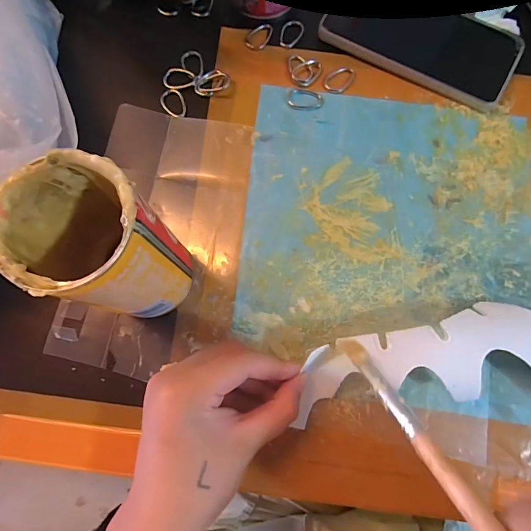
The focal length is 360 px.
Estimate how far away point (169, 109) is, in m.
0.295
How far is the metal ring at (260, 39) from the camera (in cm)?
31.3
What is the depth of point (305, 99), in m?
0.298
